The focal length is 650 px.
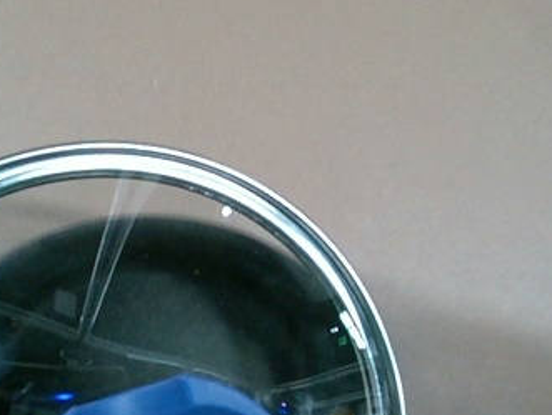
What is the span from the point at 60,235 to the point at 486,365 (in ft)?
0.676

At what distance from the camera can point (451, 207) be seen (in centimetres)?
31.7

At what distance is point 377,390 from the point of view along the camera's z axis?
0.623 ft

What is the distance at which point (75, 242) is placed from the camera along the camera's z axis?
0.695ft

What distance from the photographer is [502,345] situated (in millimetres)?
310

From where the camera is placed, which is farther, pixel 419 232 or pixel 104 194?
pixel 419 232

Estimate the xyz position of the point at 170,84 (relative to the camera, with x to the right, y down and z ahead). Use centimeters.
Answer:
(-4.9, -5.6, 30.0)

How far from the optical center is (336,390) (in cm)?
19.7

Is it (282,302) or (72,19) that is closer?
(282,302)

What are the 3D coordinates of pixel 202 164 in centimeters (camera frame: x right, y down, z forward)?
(-2.2, -1.2, 19.1)

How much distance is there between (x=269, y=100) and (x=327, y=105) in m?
0.028

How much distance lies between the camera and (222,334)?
0.233 metres

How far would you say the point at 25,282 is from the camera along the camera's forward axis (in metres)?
0.202

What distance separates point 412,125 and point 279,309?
0.141 metres

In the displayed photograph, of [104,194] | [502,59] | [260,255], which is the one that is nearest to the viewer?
[260,255]

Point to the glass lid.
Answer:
(82, 367)

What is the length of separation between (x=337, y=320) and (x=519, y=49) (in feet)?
0.674

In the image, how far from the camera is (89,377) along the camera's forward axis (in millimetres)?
203
